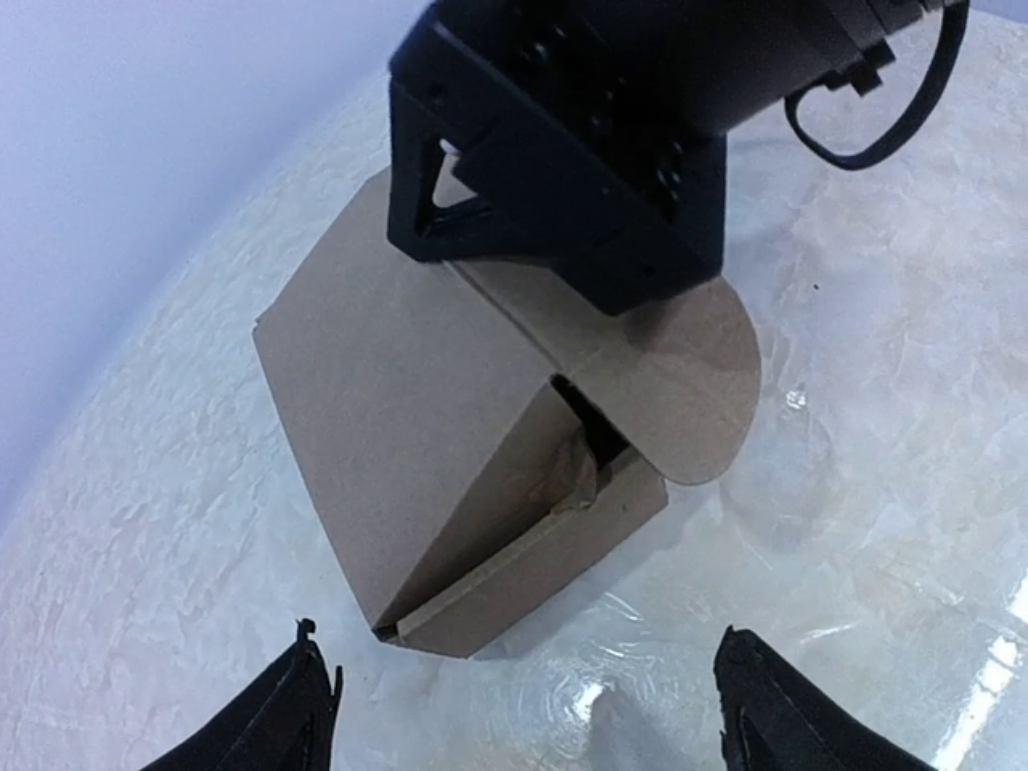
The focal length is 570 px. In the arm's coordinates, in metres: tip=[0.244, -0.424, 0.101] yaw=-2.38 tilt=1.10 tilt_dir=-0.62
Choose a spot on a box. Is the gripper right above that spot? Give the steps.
Box: at (487, 432)
Going straight down, the gripper lands at: (618, 692)
Error right in the picture: about -0.013 m
Error up in the picture: about 0.059 m
Picture right, in the arm's axes = (cos(yaw), sin(yaw)) = (cos(-2.38), sin(-2.38)) = (-0.724, -0.690)
Picture up, in the arm's axes = (-sin(yaw), cos(yaw)) = (0.690, -0.724)
Move = error right * picture right + error up * picture up = -0.013 * (-0.724, -0.690) + 0.059 * (0.690, -0.724) = (0.050, -0.034) m
Target = tip + move = (0.244, -0.424) + (0.050, -0.034) = (0.294, -0.458) m
Distance to move = sqrt(0.050^2 + (-0.034)^2) = 0.060 m
Lined up (within 0.02 m)? 0.060 >= 0.02, so no
